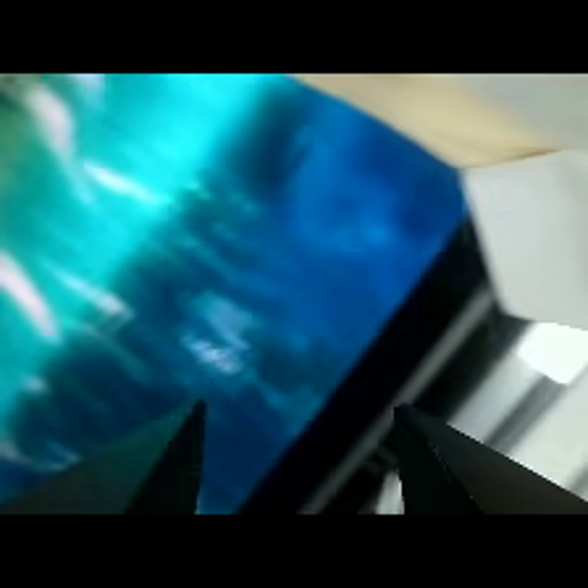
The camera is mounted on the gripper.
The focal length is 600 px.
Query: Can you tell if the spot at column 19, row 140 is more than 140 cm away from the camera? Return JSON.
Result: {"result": false}
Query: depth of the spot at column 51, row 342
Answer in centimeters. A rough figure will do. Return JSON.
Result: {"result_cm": 57}
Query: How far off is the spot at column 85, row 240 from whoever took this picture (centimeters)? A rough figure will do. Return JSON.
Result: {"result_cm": 55}
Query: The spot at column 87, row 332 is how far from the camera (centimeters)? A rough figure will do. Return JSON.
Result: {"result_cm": 56}
